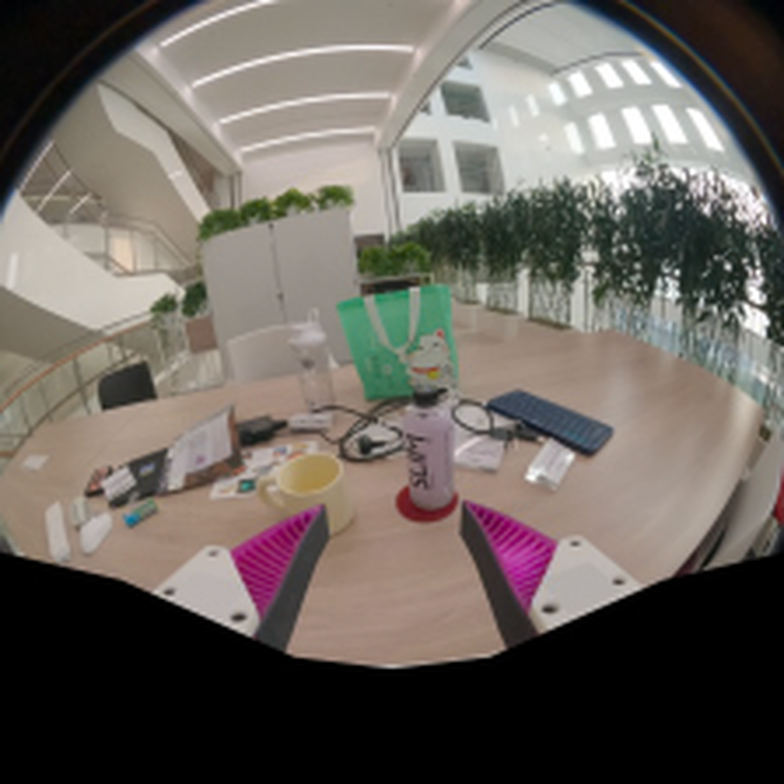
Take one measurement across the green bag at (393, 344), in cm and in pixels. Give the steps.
True size ≈ 23.5 cm
Edge pixels: (351, 351), (448, 335)
Size in the image = √((448 − 351)² + (351 − 335)²) = 98 px
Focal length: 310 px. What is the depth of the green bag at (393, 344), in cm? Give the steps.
Distance from the camera = focal length × true size ÷ size in the image = 310 × 23.5 ÷ 98 = 74.3 cm
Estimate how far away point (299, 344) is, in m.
0.674
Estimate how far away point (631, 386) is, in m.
0.660
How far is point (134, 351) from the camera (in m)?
3.216
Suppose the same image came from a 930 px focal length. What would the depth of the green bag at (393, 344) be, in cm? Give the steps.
Distance from the camera = focal length × true size ÷ size in the image = 930 × 23.5 ÷ 98 = 223.0 cm
